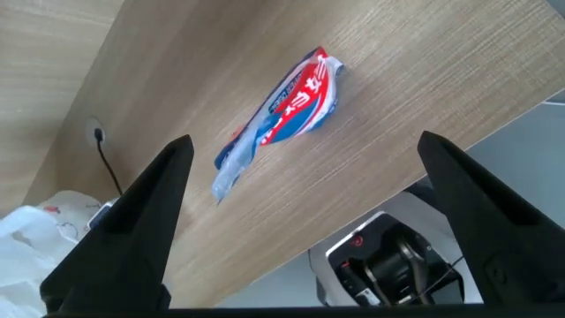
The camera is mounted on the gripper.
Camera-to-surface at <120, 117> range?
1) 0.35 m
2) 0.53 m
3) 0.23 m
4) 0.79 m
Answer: 2
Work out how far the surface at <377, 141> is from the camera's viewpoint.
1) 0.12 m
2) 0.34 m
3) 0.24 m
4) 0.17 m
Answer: 2
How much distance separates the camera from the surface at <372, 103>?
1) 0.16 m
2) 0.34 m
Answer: 2
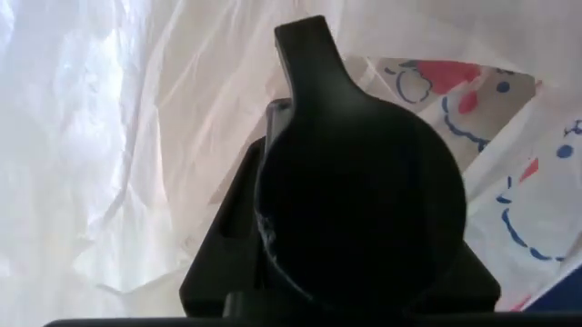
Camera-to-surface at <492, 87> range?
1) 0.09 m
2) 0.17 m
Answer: 2
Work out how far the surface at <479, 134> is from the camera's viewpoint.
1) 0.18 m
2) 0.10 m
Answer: 1
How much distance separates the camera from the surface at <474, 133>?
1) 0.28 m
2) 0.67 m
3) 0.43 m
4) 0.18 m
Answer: 4
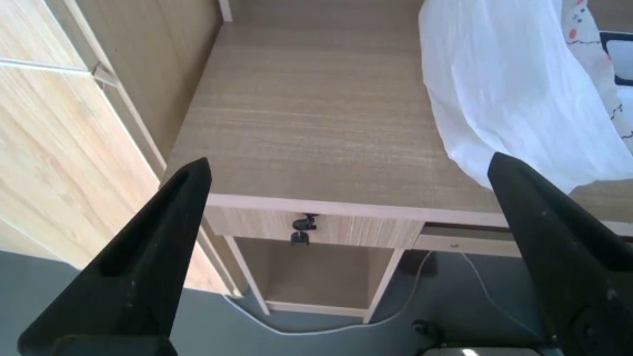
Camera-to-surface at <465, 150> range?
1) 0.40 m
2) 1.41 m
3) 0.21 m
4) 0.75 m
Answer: 1
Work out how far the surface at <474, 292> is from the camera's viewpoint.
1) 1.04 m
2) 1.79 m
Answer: 1
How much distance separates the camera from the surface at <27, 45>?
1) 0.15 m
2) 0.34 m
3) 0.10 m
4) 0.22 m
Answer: 2
